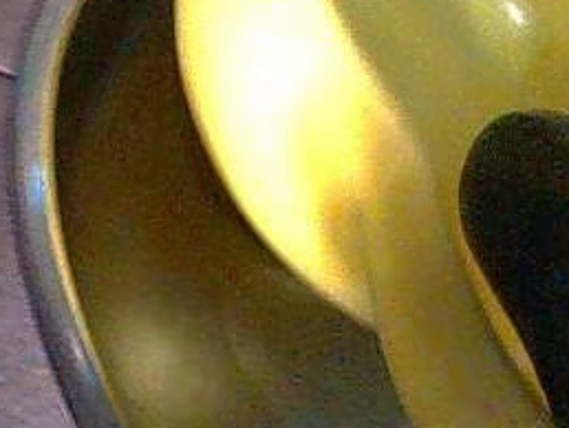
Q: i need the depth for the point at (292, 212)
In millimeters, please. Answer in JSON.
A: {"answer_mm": 123}
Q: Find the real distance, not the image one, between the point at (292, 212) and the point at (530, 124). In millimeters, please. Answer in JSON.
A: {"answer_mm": 34}
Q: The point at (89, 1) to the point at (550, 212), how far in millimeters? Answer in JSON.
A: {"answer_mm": 104}
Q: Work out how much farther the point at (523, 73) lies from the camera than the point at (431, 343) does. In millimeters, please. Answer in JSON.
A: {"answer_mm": 89}
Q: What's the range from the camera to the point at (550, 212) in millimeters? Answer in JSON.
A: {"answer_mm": 94}
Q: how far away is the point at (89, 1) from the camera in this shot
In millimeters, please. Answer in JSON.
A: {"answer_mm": 167}
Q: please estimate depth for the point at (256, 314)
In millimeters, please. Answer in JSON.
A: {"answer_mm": 165}
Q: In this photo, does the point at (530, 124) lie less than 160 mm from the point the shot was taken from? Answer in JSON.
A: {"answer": true}
